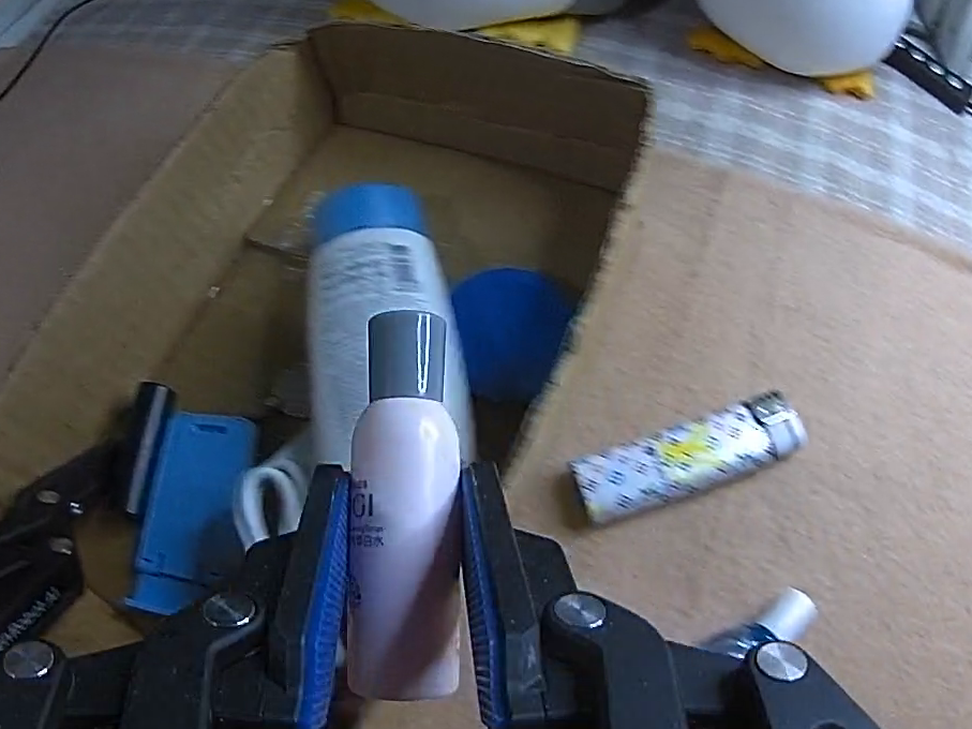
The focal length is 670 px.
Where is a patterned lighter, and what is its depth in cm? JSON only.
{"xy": [682, 461], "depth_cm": 19.8}
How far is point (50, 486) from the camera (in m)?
0.202
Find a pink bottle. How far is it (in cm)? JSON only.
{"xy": [402, 616], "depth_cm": 10.5}
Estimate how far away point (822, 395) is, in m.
0.208
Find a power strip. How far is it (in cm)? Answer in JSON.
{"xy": [909, 60], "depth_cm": 27.4}
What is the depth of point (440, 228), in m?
0.272
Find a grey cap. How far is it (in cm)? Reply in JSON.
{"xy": [408, 340], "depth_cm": 12.4}
